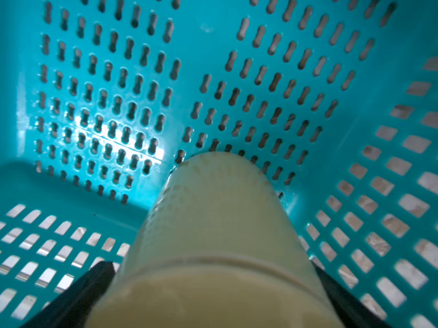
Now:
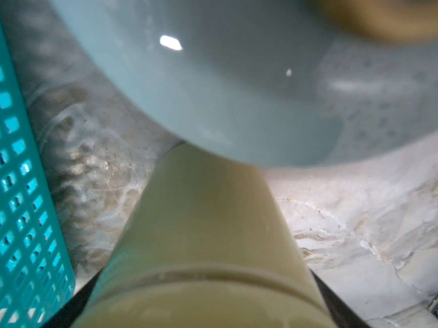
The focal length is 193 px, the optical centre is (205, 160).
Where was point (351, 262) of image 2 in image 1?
out of view
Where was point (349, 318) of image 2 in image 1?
on the gripper
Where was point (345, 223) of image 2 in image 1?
out of view
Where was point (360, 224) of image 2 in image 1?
out of view
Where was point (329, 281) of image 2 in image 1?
out of view
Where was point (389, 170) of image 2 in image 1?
out of view
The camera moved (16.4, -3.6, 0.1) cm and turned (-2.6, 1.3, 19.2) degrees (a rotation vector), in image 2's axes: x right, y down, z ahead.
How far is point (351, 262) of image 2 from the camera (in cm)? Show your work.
In image 1: out of view, so can't triangulate
Estimated depth ≈ 17.0 cm
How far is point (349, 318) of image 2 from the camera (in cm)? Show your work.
In image 1: it moves with the camera, so can't triangulate
Estimated depth ≈ 5.3 cm
